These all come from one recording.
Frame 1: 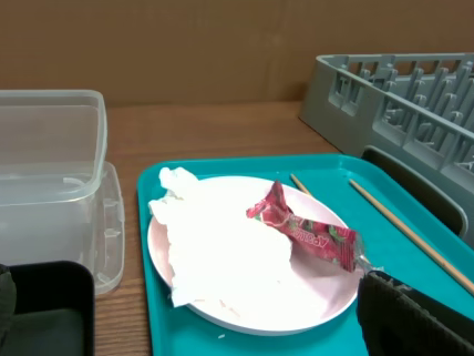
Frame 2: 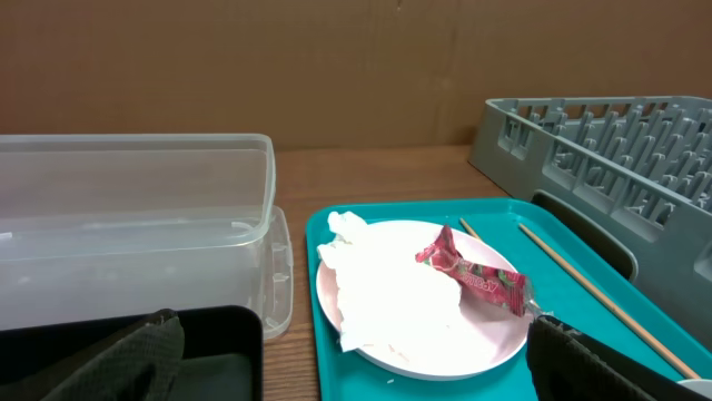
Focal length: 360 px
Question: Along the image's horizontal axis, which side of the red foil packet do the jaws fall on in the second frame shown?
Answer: Left.

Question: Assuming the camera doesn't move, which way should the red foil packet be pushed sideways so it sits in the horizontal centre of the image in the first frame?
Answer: Left.

